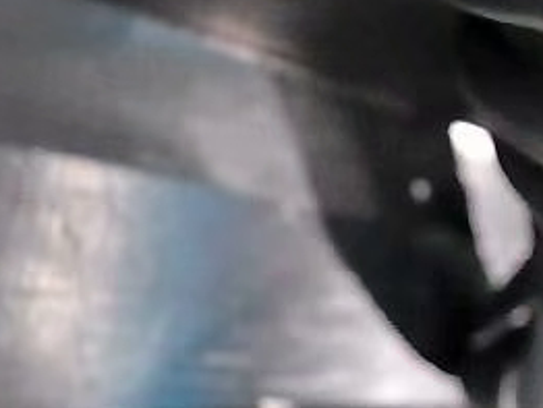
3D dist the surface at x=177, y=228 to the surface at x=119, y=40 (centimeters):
2.5
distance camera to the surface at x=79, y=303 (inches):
3.3
